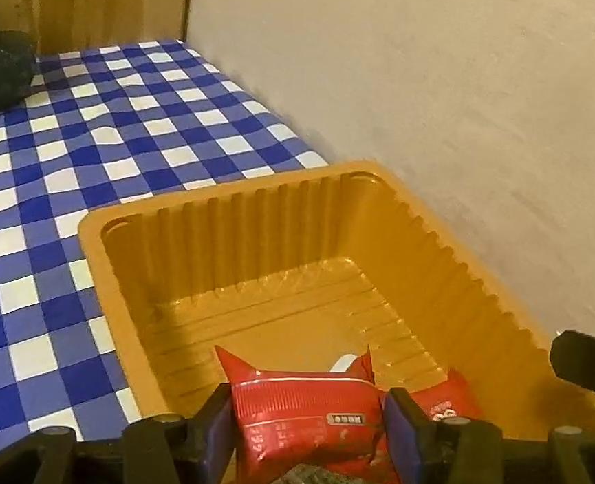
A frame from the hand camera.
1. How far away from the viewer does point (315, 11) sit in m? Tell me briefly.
Close to 0.445 metres.
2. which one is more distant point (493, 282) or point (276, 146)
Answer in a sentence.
That would be point (276, 146).
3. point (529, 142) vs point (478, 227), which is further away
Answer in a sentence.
Point (478, 227) is the more distant one.
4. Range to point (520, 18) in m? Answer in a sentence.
I'd say 0.283 metres.
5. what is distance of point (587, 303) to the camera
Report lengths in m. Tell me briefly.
0.296 metres or so.
